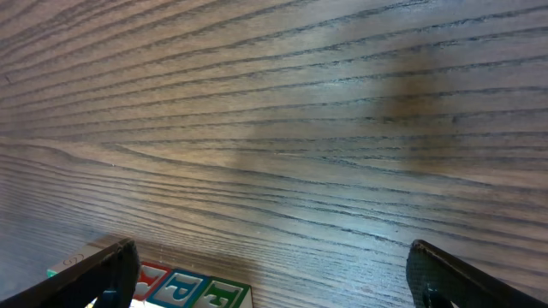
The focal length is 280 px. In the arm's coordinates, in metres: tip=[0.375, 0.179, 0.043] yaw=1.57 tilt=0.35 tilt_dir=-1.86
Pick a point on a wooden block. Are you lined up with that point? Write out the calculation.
Wooden block: pixel (225, 294)
Going straight down, the gripper lands at: (304, 192)
Gap right in the image ~ -0.043 m
Gap up in the image ~ -0.072 m
Image right, in the arm's axes = (cos(yaw), sin(yaw)) = (cos(1.57), sin(1.57)) = (0.001, 1.000)
Image up, in the arm's axes = (-sin(yaw), cos(yaw)) = (-1.000, 0.001)
Move = gap right * image right + gap up * image up = -0.043 * (0.001, 1.000) + (-0.072) * (-1.000, 0.001) = (0.072, -0.043) m
New position = tip + move = (0.375, 0.179) + (0.072, -0.043) = (0.447, 0.136) m
Length of the move = sqrt(0.072**2 + (-0.043)**2) = 0.084 m
Lined up (within 0.02 m)? 0.084 >= 0.02, so no
